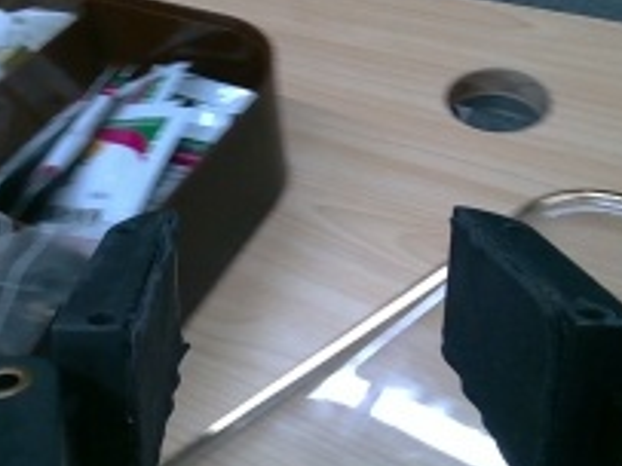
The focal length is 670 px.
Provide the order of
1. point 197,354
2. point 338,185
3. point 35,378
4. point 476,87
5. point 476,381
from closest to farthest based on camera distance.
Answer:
1. point 35,378
2. point 476,381
3. point 197,354
4. point 338,185
5. point 476,87

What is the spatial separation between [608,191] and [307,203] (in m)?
0.127

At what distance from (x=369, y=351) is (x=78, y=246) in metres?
0.111

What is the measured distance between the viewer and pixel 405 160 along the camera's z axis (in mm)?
313

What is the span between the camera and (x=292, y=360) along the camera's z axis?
0.819 feet

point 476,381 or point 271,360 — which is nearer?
point 476,381

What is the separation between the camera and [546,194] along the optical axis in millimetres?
294

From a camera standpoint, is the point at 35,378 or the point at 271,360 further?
the point at 271,360

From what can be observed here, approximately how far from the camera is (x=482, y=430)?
9.00 inches

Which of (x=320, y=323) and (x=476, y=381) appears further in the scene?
(x=320, y=323)

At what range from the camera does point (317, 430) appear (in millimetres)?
231

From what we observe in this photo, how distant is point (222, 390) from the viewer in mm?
243

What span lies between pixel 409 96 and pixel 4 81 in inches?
7.74

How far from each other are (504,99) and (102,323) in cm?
30.5

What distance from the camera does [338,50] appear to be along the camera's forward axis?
373 mm

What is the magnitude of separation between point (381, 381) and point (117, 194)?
119 millimetres

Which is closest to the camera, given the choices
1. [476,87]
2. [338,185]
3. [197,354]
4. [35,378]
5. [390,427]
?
[35,378]

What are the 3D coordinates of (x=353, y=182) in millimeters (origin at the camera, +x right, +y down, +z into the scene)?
(19, -23, 307)

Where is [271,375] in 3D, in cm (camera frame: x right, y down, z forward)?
(-1.5, 5.2, 24.6)

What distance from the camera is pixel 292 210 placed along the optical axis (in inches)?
11.73

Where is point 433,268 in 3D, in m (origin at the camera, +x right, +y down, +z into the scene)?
(0.048, 0.014, 0.273)

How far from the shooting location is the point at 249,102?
0.249 metres

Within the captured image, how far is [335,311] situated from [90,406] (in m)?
0.195
